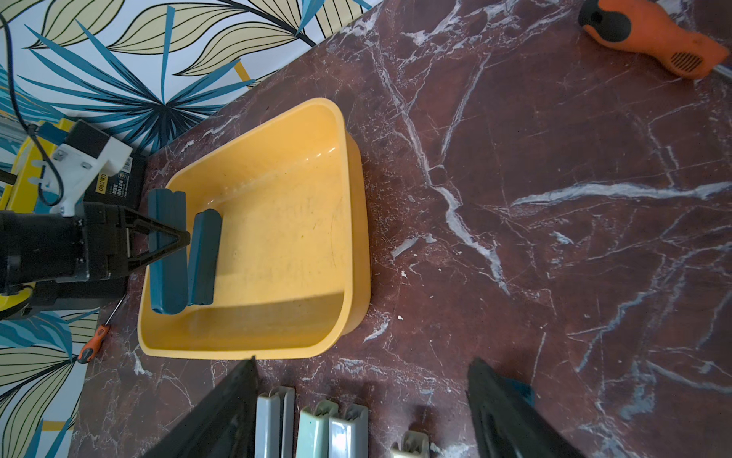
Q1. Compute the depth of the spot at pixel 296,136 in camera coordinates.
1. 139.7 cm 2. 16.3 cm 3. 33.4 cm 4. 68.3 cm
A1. 3

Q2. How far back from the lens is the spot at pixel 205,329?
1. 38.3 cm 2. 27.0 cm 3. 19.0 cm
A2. 1

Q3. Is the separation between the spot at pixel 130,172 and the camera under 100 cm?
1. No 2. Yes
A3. 2

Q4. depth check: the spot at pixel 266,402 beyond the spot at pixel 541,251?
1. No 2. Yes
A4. 2

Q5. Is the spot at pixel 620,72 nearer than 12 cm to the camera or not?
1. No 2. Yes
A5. 1

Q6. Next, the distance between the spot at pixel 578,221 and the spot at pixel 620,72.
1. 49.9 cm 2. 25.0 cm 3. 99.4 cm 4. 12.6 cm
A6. 4

